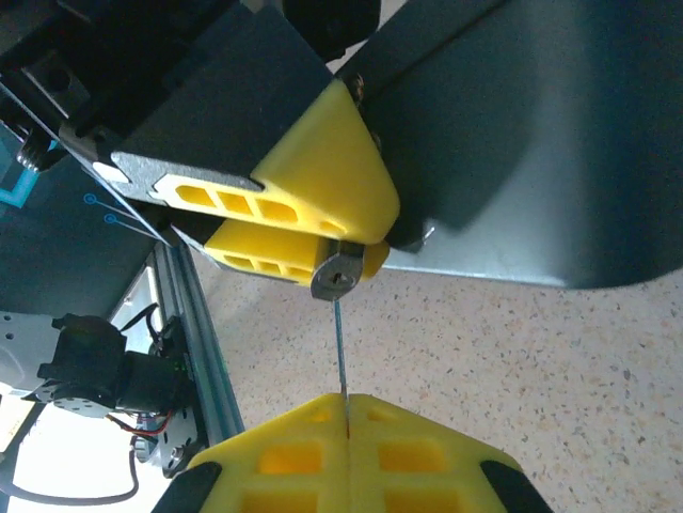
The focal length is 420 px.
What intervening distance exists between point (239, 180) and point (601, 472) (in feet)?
0.692

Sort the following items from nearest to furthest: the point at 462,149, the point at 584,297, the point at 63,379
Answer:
the point at 462,149, the point at 584,297, the point at 63,379

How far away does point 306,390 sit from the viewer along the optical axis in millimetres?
349

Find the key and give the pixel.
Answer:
(340,358)

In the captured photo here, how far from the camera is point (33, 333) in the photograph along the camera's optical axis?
37.8cm

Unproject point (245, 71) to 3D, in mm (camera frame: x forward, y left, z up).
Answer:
(110, 26, 50)

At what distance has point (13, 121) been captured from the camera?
14.3 centimetres

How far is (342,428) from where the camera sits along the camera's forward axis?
0.073 metres

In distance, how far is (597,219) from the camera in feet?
0.260

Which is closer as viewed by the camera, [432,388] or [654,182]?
[654,182]

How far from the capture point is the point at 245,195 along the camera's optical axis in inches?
4.19

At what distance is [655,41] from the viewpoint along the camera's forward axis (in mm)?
74

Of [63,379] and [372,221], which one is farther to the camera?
[63,379]

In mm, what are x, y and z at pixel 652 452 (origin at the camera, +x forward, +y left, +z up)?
(185, -139, -86)

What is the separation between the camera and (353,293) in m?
0.350

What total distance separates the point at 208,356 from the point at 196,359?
0.020 metres

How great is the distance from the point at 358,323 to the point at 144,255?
1.769 ft

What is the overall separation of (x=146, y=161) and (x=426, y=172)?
2.91 inches
